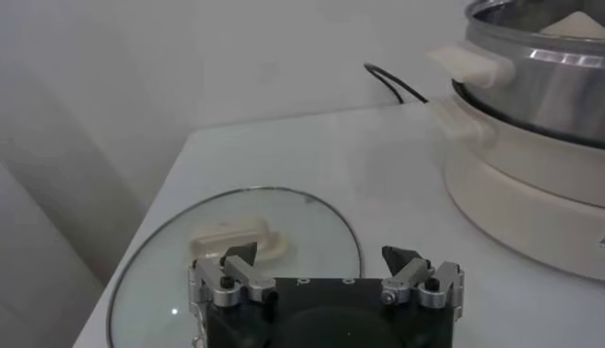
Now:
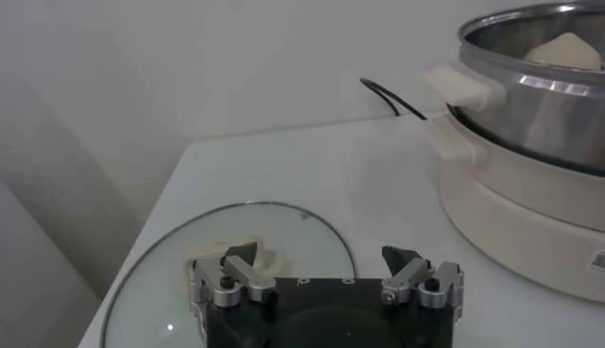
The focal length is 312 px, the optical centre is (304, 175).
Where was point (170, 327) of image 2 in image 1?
[174, 311]
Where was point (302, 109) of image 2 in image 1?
[304, 96]
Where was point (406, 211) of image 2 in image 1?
[411, 195]
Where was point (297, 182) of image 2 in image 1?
[300, 167]
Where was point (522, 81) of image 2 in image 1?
[532, 56]
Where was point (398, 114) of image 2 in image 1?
[402, 102]
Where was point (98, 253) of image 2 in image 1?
[102, 242]
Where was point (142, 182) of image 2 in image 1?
[144, 170]
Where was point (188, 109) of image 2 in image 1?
[190, 96]
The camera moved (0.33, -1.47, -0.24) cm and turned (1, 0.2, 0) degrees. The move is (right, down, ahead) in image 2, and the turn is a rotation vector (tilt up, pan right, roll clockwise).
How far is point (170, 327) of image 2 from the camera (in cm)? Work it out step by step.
In image 1: (174, 311)
Lens distortion: small
With the camera's turn undone = (174, 311) rotated by (-1, -0.2, 0) degrees = (172, 318)
Disparity in y = 318 - 327 = -9 px, too small to triangulate
Depth ~ 32.2 cm
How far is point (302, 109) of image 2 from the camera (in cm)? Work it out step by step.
In image 1: (304, 96)
Lens distortion: small
With the camera's turn undone = (304, 96) rotated by (-1, -0.2, 0) degrees = (303, 102)
Disparity in y = 102 - 109 = -7 px, too small to triangulate
Depth ~ 64.3 cm
